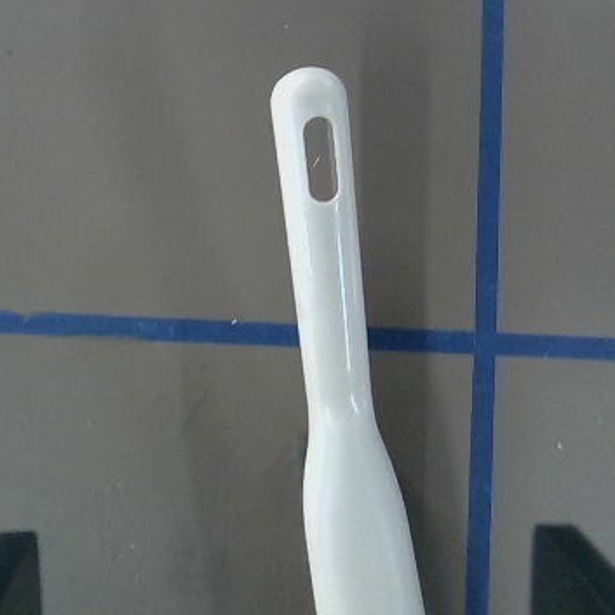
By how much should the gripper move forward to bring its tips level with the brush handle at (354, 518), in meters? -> 0.112
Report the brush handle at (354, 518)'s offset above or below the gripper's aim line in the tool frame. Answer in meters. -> down by 0.044
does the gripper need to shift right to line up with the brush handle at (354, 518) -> yes
